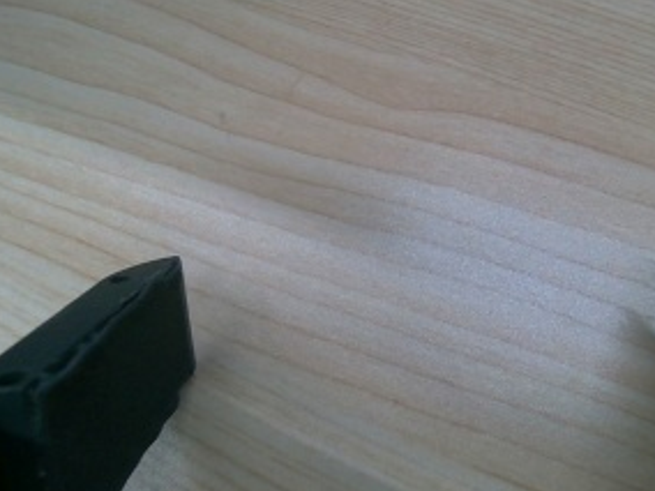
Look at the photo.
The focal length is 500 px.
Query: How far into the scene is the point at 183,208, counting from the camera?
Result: about 12 centimeters
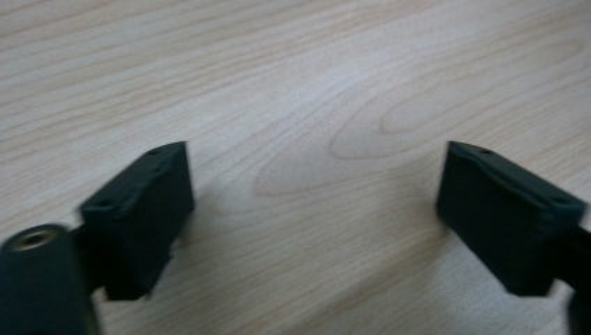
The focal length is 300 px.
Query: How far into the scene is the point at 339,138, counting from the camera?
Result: about 11 centimeters
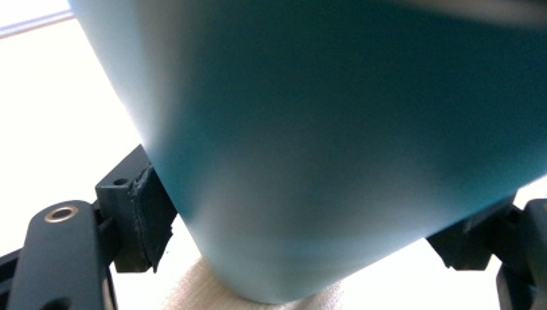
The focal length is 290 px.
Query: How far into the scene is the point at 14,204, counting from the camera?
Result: about 12 centimeters
